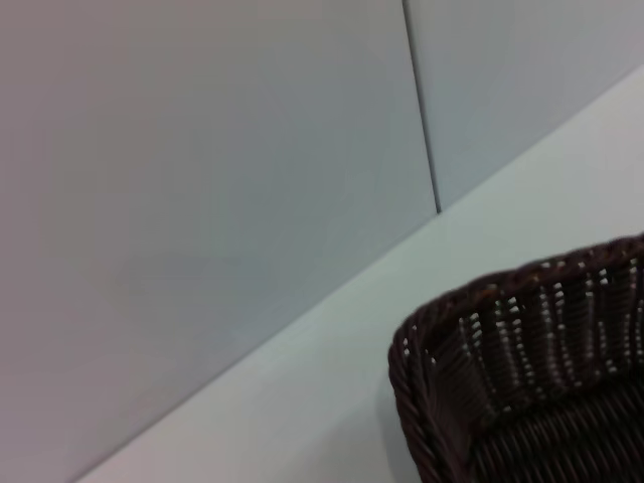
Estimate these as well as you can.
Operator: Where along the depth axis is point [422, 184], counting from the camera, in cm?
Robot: 51.7 centimeters
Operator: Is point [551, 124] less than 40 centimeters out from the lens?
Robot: nope
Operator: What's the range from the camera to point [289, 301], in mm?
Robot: 486 millimeters
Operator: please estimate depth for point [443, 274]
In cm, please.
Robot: 50.4 centimeters
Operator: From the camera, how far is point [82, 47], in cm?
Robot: 29.6 centimeters
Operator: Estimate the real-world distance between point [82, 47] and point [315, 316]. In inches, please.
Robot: 11.0 inches
